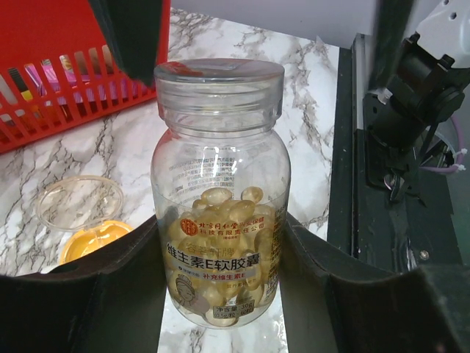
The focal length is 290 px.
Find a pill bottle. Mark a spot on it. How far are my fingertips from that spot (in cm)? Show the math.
Where the fingertips would meet: at (224, 216), depth ≈ 14.9 cm
Pill bottle: at (219, 194), depth ≈ 8.6 cm
Ahead = object depth - fingertip depth = 8.6 - 14.9 = -6.3 cm
Right of the fingertips ≈ 0.1 cm
Down from the fingertips ≈ -1.4 cm
Total distance = √(ahead² + right² + down²) = √((-6.3)² + 0.1² + (-1.4)²) = 6.5 cm
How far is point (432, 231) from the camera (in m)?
0.349
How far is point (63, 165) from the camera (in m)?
0.348
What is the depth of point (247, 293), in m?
0.105
